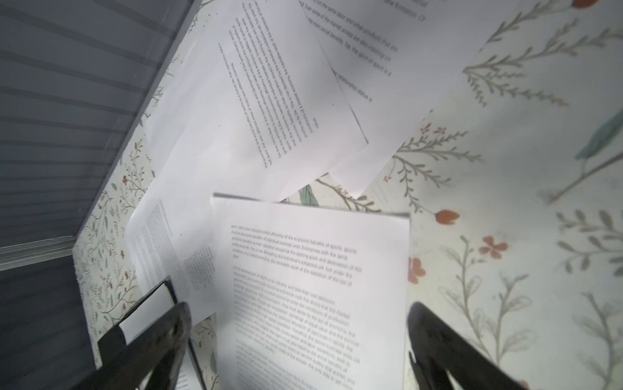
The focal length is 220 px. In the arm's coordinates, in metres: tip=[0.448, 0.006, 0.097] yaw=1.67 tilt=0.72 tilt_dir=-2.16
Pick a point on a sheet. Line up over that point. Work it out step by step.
Sheet: pixel (312, 267)
Where the gripper would land: (361, 257)
Error right in the image ≈ -0.044 m
Error up in the image ≈ -0.017 m
Image right, in the arm's axes = (cos(yaw), sin(yaw)) = (cos(1.67), sin(1.67)) = (-0.099, 0.995)
Image up, in the arm's axes = (-sin(yaw), cos(yaw)) = (-0.995, -0.099)
Move = error right × image right + error up × image up = -0.044 × (-0.099, 0.995) + (-0.017) × (-0.995, -0.099) = (0.021, -0.042) m
New position = tip + move = (0.448, 0.006) + (0.021, -0.042) = (0.469, -0.036) m
Length of the move = √(0.021² + (-0.042)²) = 0.047 m
Lined up already (within 0.02 m)? 0.047 ≥ 0.02, so no
